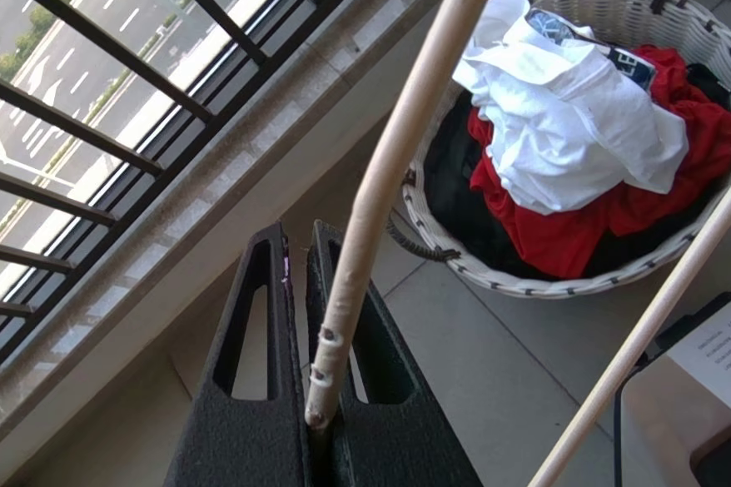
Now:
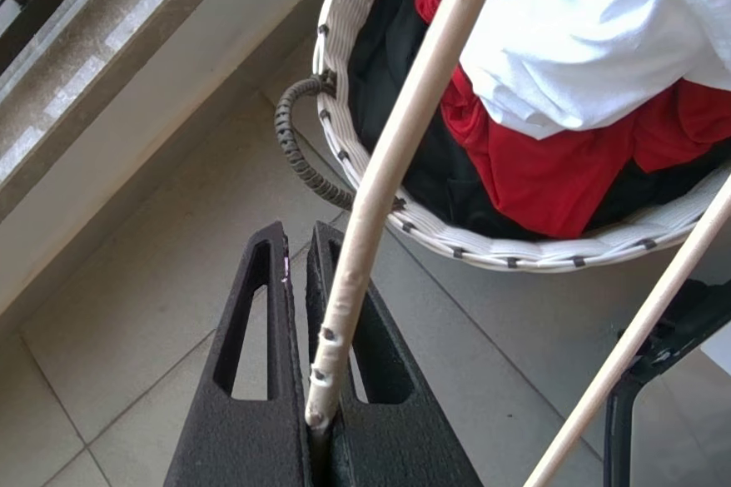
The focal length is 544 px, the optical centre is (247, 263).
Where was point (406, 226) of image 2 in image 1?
[460, 268]
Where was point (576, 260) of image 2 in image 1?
[569, 290]
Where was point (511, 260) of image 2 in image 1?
[528, 290]
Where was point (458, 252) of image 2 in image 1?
[494, 285]
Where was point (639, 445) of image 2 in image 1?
[626, 421]
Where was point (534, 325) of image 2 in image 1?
[575, 352]
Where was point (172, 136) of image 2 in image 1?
[293, 205]
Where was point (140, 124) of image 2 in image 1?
[272, 197]
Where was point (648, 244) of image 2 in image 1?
[613, 280]
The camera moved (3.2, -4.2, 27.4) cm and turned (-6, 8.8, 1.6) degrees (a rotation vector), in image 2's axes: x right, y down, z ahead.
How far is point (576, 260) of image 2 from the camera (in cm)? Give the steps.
In image 1: (569, 290)
Lens distortion: small
Without the rotation = (569, 290) rotated by (6, -8.8, -1.6) degrees = (465, 226)
Disparity in x = 465 − 576 = -111 px
Pixels from centre = 465 − 247 = 218 px
Depth = (focal length × move right − pixels from centre × move ahead) / disparity = (544 × 3.2 − 218 × 27.4) / (-111) = (1740.8 − 5973.2) / (-111) = -4232.4 / (-111) = 38.1 cm
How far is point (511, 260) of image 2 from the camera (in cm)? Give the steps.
In image 1: (528, 290)
Lens distortion: small
Without the rotation = (528, 290) rotated by (6, -8.8, -1.6) degrees = (429, 227)
Disparity in x = 429 − 511 = -82 px
Pixels from centre = 429 − 247 = 182 px
Depth = (focal length × move right − pixels from centre × move ahead) / disparity = (544 × 3.2 − 182 × 27.4) / (-82) = (1740.8 − 4986.8) / (-82) = -3246 / (-82) = 39.6 cm
